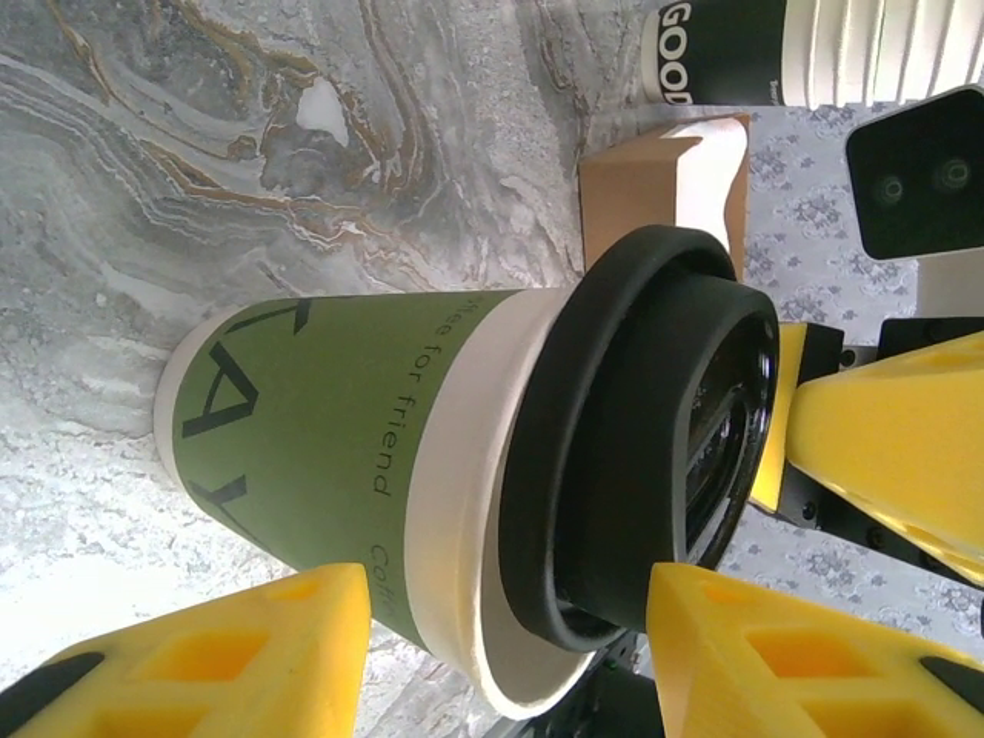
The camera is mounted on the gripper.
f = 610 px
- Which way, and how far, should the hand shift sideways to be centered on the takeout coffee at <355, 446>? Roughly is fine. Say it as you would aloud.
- left three centimetres
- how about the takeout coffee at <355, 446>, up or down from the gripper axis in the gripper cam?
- up
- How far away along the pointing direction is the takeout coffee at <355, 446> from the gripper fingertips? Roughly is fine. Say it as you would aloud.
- two centimetres
